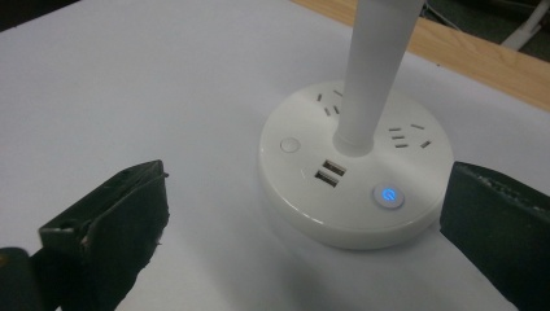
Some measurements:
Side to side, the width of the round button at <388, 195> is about 1.5cm.
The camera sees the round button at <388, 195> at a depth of 14.9cm.
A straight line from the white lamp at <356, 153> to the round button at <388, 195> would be 2.9cm long.
